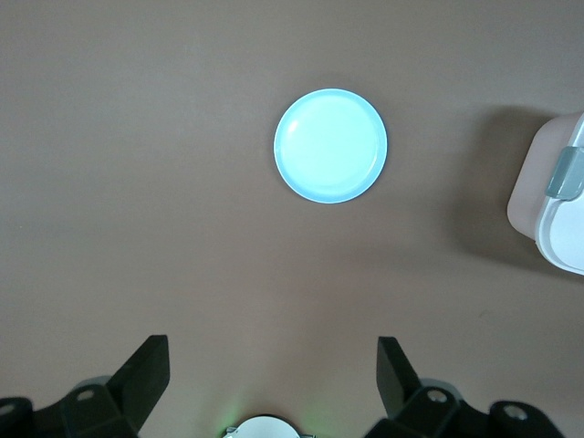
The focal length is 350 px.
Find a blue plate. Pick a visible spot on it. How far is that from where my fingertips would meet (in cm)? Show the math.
Where the fingertips would meet: at (272, 356), depth ≈ 16.4 cm
Blue plate: at (331, 136), depth ≈ 59.1 cm
Ahead = object depth − fingertip depth = 59.1 − 16.4 = 42.7 cm
Right of the fingertips ≈ 7.2 cm
Down from the fingertips ≈ -20.7 cm
Total distance = √(ahead² + right² + down²) = √(42.7² + 7.2² + (-20.7)²) = 48.0 cm
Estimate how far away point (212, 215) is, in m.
0.642
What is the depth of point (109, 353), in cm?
72.0
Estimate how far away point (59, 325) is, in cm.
71.3
